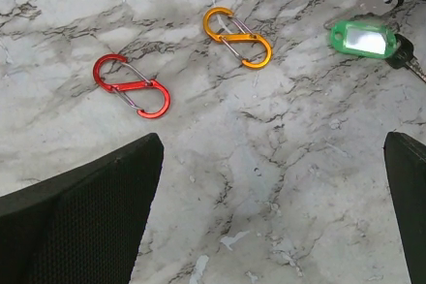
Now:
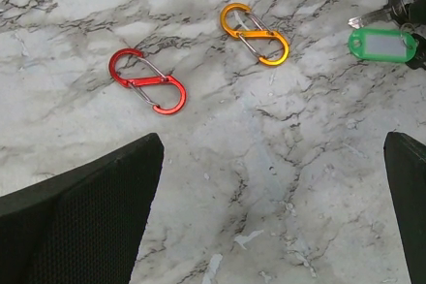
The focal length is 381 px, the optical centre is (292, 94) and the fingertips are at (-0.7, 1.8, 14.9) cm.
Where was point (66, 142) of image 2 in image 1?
[51, 148]
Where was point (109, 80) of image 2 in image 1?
[93, 85]
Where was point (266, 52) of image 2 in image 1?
[249, 55]
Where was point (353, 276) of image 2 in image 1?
[339, 275]
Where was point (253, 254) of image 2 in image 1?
[239, 255]
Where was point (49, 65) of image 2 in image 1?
[33, 72]
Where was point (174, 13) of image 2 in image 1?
[158, 18]
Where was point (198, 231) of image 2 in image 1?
[184, 233]
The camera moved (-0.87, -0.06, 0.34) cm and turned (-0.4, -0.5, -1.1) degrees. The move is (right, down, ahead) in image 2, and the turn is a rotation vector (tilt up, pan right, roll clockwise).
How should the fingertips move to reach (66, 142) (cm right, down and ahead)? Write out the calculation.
Match in image 1: (51, 148)
Lens distortion: small
Corrected for the turn = (51, 148) rotated by (0.4, 0.5, 1.1) degrees = (55, 140)
Disparity in x = 55 - 66 = -11 px
Pixels from centre = 55 - 292 = -237 px
Depth = (focal length * move right - pixels from centre * move ahead) / disparity = (381 * (-0.87) - (-237) * 0.34) / (-11) = (-331.47 - (-80.58)) / (-11) = -250.89 / (-11) = 22.8 cm
Right of the camera = (x - centre x) * depth / focal length = (66 - 292) * 22.8 / 381 = -13.5 cm
Down from the camera = (y - centre y) * depth / focal length = (142 - 94) * 22.8 / 381 = 2.9 cm
From the fingertips = (right, down, depth) - fingertips = (-13.5, 2.9, 22.8) - (-0.7, 1.8, 14.9) = (-12.8, 1.1, 7.9) cm
Would closing now pinch that exact spot? no
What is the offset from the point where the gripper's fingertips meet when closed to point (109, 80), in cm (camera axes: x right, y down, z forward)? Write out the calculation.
Match in image 1: (93, 85)
Lens distortion: small
Corrected for the turn = (93, 85) rotated by (0.4, 0.5, 1.1) degrees = (97, 79)
Disparity in x = 97 - 109 = -12 px
Pixels from centre = 97 - 292 = -195 px
Depth = (focal length * move right - pixels from centre * move ahead) / disparity = (381 * (-0.87) - (-195) * 0.34) / (-12) = (-331.47 - (-66.3)) / (-12) = -265.17 / (-12) = 22.1 cm
Right of the camera = (x - centre x) * depth / focal length = (109 - 292) * 22.1 / 381 = -10.6 cm
Down from the camera = (y - centre y) * depth / focal length = (80 - 94) * 22.1 / 381 = -0.8 cm
From the fingertips = (right, down, depth) - fingertips = (-10.6, -0.8, 22.1) - (-0.7, 1.8, 14.9) = (-9.9, -2.6, 7.2) cm
Would closing now pinch that exact spot? no
